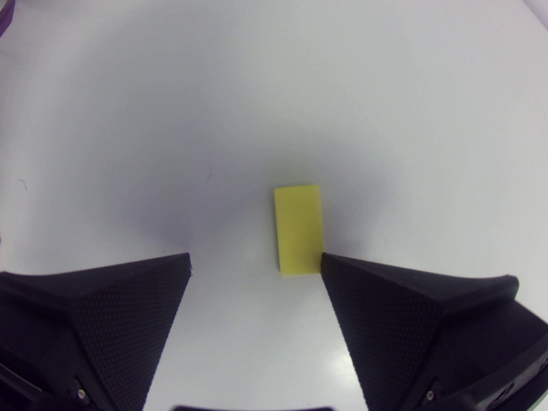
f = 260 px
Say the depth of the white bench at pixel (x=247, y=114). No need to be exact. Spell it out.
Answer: one hundred twenty-eight millimetres
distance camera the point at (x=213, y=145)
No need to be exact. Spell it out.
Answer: one hundred twenty-nine millimetres
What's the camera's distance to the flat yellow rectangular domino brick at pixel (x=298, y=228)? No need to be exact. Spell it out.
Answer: one hundred nineteen millimetres
